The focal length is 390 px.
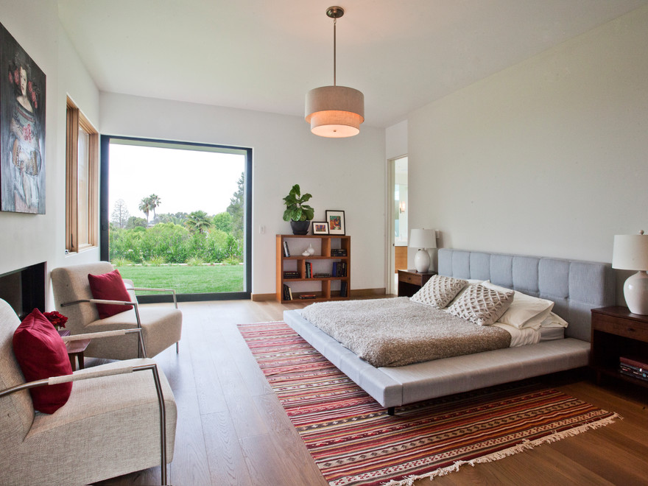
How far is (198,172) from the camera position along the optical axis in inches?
225

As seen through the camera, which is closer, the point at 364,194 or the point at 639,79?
the point at 639,79

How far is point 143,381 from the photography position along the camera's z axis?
5.90ft

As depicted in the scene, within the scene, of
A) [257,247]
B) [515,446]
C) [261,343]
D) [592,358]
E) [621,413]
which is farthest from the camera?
[257,247]

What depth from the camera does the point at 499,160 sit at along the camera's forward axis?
408 cm

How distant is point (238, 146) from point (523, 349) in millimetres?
4562

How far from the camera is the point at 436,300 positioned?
371 cm

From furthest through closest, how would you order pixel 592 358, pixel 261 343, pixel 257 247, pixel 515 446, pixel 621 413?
pixel 257 247 → pixel 261 343 → pixel 592 358 → pixel 621 413 → pixel 515 446

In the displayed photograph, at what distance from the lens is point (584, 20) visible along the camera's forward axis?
3026 millimetres

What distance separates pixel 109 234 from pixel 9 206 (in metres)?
3.28

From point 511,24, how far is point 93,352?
13.4ft

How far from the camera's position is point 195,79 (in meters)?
4.47

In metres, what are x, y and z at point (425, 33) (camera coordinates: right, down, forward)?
(0.87, -1.80, 3.32)

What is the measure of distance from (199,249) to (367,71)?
336 cm

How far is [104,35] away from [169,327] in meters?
2.66

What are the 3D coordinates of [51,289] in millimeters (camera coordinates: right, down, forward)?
(-2088, 354, 2997)

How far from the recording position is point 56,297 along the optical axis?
9.22 ft

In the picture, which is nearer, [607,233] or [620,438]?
[620,438]

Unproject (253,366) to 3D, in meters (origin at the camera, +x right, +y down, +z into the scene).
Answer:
(-0.57, 1.00, 3.13)

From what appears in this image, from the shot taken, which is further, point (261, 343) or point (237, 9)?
point (261, 343)

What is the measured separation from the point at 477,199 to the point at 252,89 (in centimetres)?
301

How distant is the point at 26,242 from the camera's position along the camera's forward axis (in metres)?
2.49

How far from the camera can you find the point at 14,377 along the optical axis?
56.2 inches
